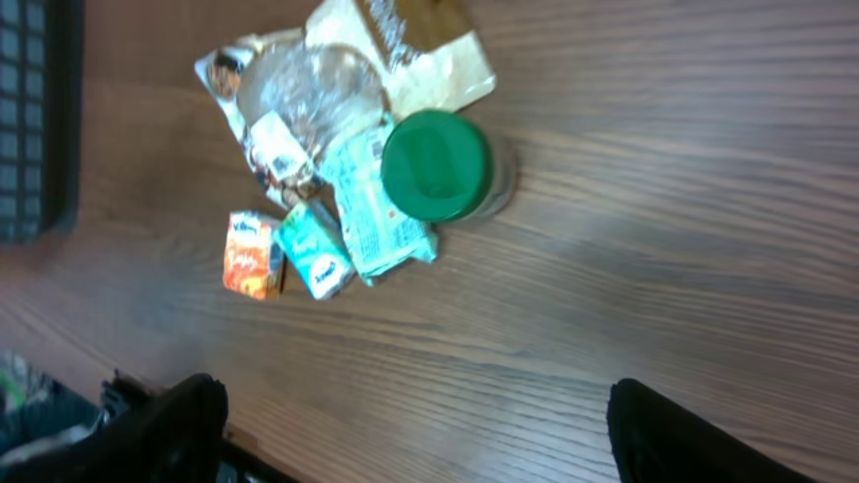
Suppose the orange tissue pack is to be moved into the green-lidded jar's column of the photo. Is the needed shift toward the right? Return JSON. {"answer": "yes"}
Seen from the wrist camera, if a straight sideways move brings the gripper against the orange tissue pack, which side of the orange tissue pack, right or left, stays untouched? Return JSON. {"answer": "left"}
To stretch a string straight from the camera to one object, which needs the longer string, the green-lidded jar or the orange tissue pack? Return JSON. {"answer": "the orange tissue pack"}
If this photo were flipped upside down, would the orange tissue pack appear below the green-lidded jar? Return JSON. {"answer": "no"}
